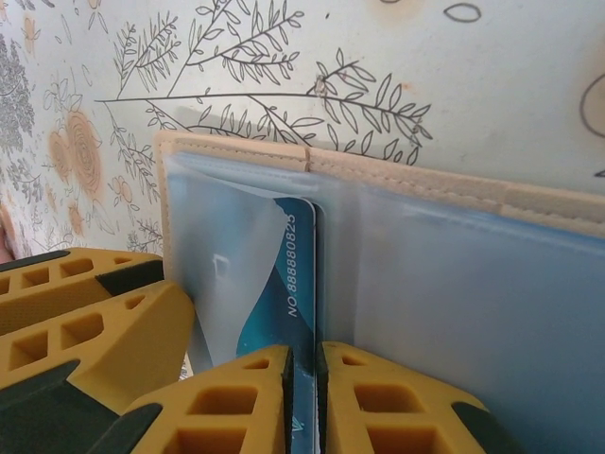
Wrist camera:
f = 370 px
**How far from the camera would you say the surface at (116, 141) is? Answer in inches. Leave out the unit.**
6.3

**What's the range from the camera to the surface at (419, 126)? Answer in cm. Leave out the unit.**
6.9

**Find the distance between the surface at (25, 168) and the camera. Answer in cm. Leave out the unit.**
28.3

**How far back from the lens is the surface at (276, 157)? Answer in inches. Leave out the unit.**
3.6

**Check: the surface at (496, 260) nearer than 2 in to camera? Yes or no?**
No

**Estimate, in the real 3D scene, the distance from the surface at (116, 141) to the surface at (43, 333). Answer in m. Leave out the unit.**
0.092

